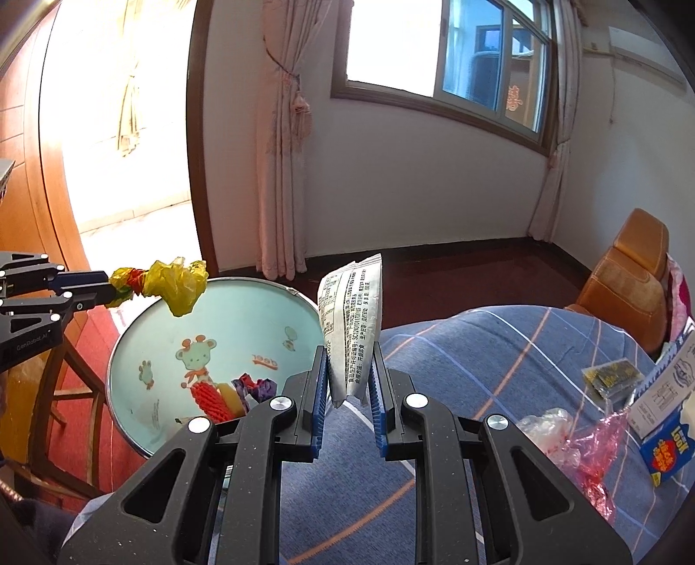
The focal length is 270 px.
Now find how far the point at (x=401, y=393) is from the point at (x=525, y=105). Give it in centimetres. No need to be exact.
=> 229
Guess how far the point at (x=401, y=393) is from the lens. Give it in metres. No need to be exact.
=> 0.08
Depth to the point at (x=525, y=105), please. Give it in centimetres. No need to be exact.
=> 132
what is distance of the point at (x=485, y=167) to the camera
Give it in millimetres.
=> 1396
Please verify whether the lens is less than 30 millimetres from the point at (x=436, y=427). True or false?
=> False.
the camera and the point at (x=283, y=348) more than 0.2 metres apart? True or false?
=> True.
